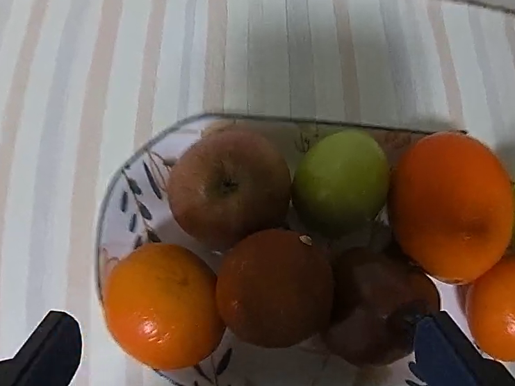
Prompt: i want the red apple at pixel <229, 187> where the green apple at pixel <340, 183> is. how far left/right, up/down and forward/back in camera terms? (Unit: cm) Round it.
Response: Right: 6 cm, up: 0 cm, forward: 2 cm

Prompt: What horizontal direction, left or right, takes the patterned plate at pixel <132, 180> to the dark red fruit at pixel <382, 308> in this picture?
Response: Right

Prompt: Is the green apple at pixel <340, 183> narrow enough relative to a 10 cm gripper opening? Yes or no?
Response: Yes

Prompt: Using the dark red fruit at pixel <382, 308> as the origin, is the green apple at pixel <340, 183> up or down along the image's vertical axis?
Response: Up

Prompt: From the dark red fruit at pixel <382, 308>, is the patterned plate at pixel <132, 180> down or up in the frame?
Response: Up

